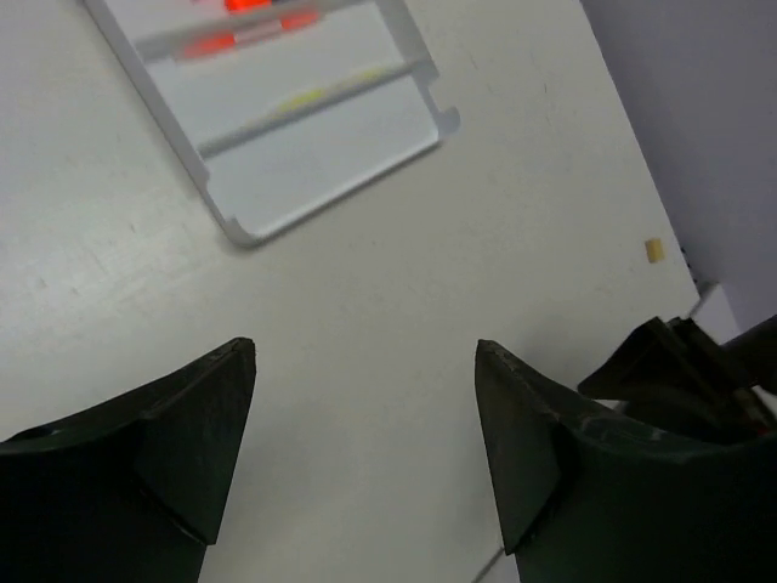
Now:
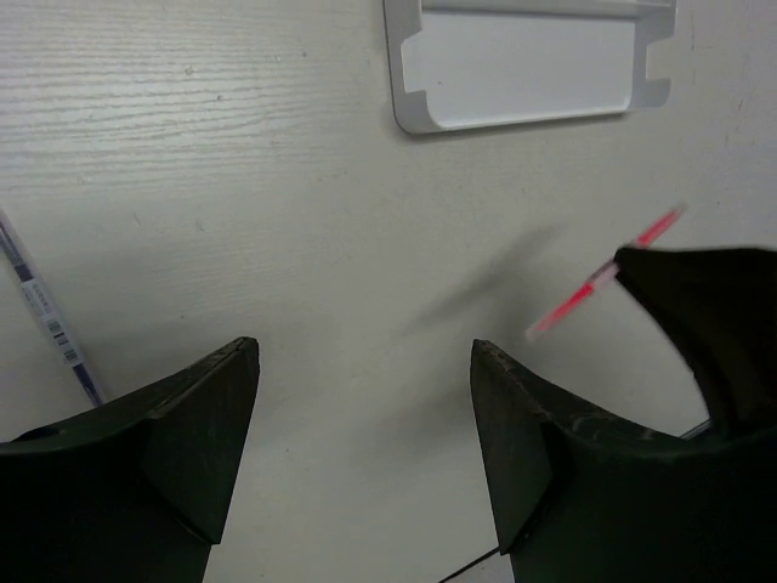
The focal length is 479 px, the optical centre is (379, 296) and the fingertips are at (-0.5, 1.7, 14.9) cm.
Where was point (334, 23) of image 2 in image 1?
[147, 195]
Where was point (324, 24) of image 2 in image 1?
[140, 200]
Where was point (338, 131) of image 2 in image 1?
[188, 271]
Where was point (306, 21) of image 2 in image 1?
[123, 204]
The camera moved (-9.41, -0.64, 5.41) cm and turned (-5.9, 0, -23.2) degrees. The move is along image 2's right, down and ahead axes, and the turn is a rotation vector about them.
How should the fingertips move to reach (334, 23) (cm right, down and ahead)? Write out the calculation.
Match in image 1: (147, 195)
Lens distortion: small
Without the rotation = (147, 195) rotated by (5.9, 0, 23.2) degrees = (209, 56)
Shift in x = 209 - 334 = -125 px
Pixels from centre = 209 - 379 = -170 px
Depth = (focal length * move right - pixels from centre * move ahead) / shift = (479 * (-9.41) - (-170) * 5.41) / (-125) = (-4507.39 - (-919.7)) / (-125) = -3587.69 / (-125) = 28.7 cm
Right of the camera = (x - centre x) * depth / focal length = (334 - 379) * 28.7 / 479 = -2.7 cm
Down from the camera = (y - centre y) * depth / focal length = (23 - 296) * 28.7 / 479 = -16.4 cm
From the fingertips = (right, down, depth) - fingertips = (-2.7, -16.4, 28.7) - (-0.5, 1.7, 14.9) = (-2.2, -18.1, 13.8) cm
Would the fingertips close on that exact spot? no
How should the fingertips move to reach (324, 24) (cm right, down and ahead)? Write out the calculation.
Match in image 1: (140, 200)
Lens distortion: small
Without the rotation = (140, 200) rotated by (5.9, 0, 23.2) degrees = (201, 58)
Shift in x = 201 - 324 = -123 px
Pixels from centre = 201 - 379 = -178 px
Depth = (focal length * move right - pixels from centre * move ahead) / shift = (479 * (-9.41) - (-178) * 5.41) / (-123) = (-4507.39 - (-962.98)) / (-123) = -3544.41 / (-123) = 28.8 cm
Right of the camera ≈ -3.3 cm
Down from the camera ≈ -16.5 cm
From the fingertips = (right, down, depth) - fingertips = (-3.3, -16.5, 28.8) - (-0.5, 1.7, 14.9) = (-2.8, -18.2, 13.9) cm
Would the fingertips close on that exact spot? no
